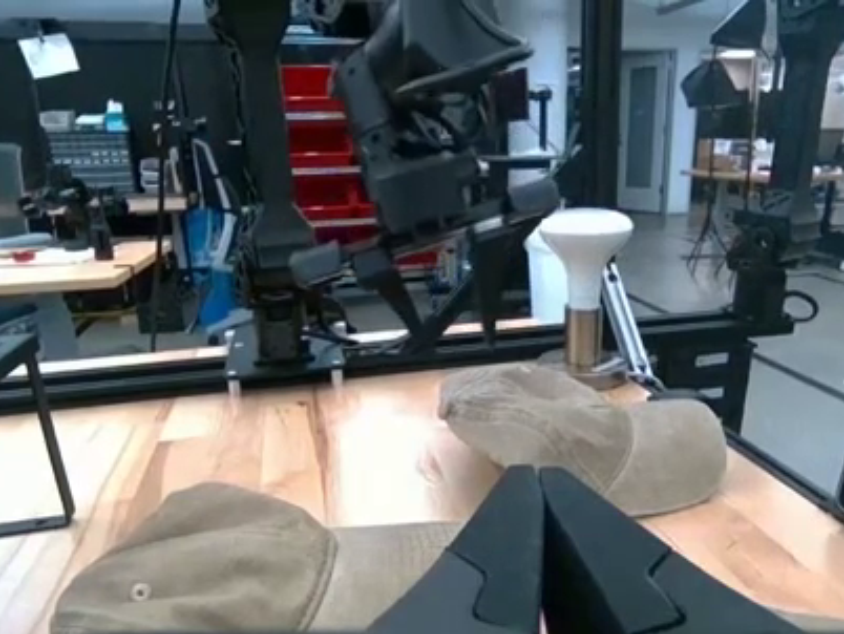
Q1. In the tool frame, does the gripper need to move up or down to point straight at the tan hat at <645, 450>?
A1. down

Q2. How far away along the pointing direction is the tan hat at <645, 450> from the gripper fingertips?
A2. 34.1 cm

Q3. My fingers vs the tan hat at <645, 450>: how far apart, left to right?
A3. 10.5 cm to the right

